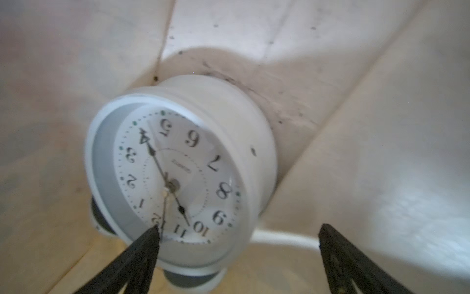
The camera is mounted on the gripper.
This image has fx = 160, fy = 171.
Q: In this picture, the white round clock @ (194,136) is left of the gripper or right?
A: The answer is left.
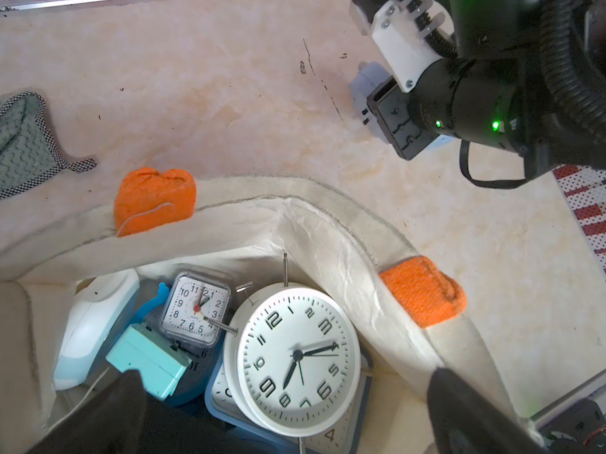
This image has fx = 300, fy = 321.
Q: In this picture, the teal box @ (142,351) is left of the gripper or right?
A: The answer is left.
